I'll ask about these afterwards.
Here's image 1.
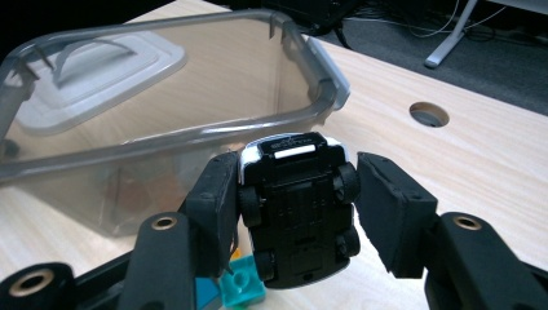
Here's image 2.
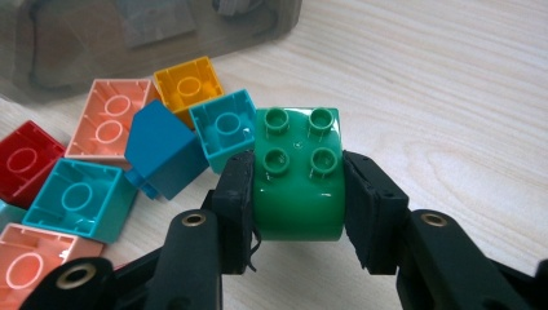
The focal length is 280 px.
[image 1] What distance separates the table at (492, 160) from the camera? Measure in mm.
318 millimeters
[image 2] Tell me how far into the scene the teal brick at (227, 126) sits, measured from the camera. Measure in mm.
147 millimeters
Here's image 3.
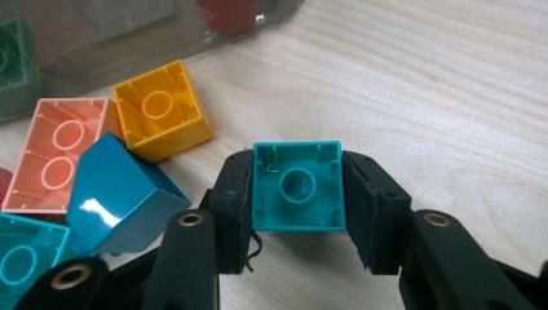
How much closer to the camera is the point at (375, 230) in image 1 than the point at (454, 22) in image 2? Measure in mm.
125 millimeters
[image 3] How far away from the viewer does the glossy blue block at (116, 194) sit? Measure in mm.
94 millimeters
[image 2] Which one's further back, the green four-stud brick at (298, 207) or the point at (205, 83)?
the point at (205, 83)
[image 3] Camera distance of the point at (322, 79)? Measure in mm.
138 millimeters
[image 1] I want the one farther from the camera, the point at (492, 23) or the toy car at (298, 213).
the point at (492, 23)
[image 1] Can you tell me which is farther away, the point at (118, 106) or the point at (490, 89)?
the point at (490, 89)
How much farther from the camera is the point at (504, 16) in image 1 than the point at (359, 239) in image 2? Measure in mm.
1626 millimeters
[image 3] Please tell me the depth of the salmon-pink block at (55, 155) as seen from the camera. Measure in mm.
118 millimeters
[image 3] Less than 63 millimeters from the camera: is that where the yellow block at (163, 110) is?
nope
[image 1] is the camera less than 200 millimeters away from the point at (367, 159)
yep
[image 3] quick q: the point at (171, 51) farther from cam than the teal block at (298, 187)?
yep
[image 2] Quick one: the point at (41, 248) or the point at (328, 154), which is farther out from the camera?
the point at (41, 248)
